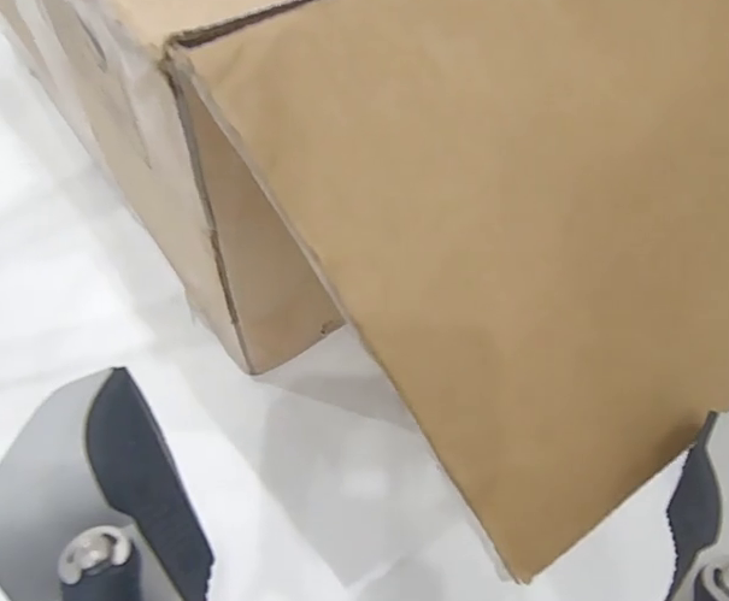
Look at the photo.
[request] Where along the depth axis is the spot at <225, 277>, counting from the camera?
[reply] around 0.183 m
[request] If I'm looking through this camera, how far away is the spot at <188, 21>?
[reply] around 0.120 m
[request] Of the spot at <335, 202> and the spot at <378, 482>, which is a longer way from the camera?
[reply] the spot at <378, 482>
